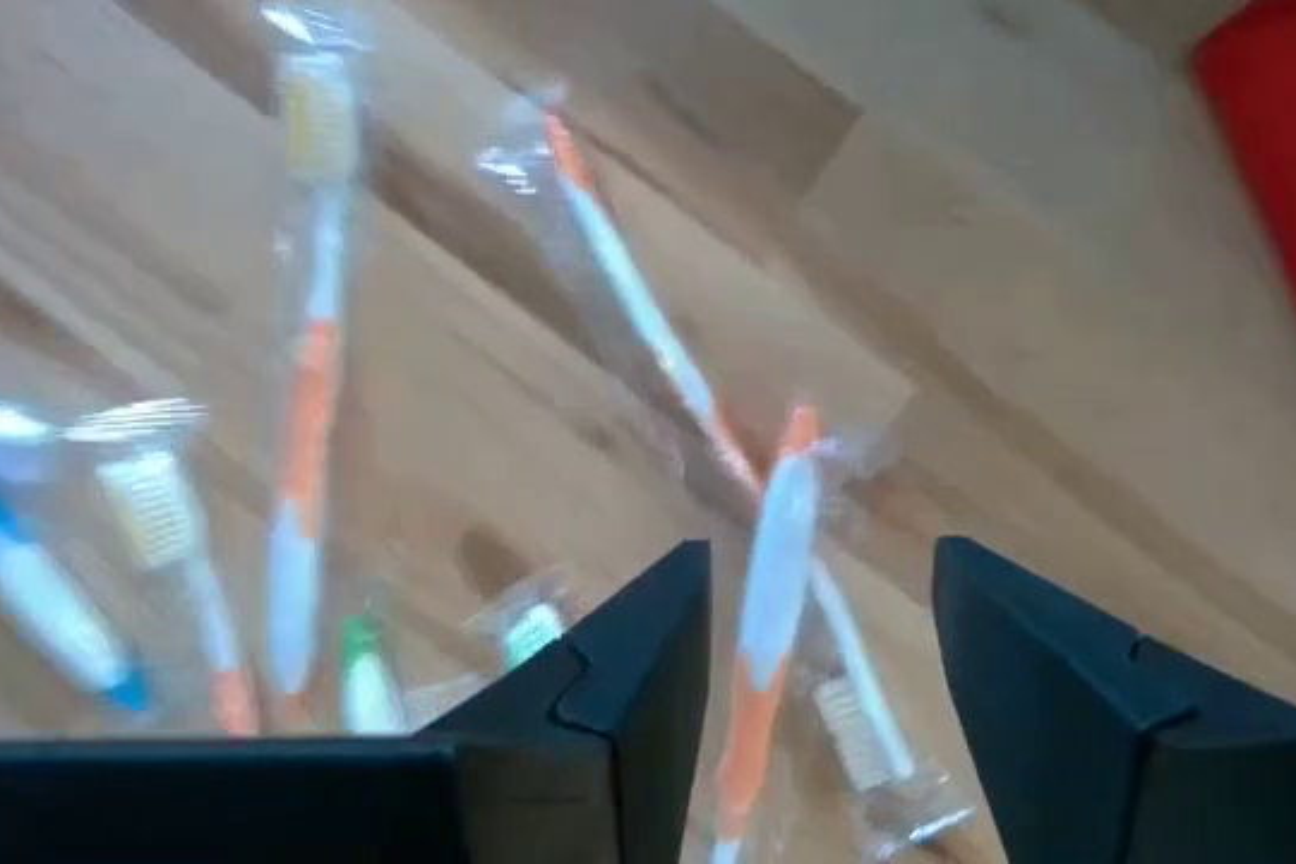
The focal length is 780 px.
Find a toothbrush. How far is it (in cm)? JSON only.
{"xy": [152, 500], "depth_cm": 22.2}
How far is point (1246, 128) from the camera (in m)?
0.160
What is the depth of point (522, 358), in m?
0.200
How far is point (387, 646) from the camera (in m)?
0.218
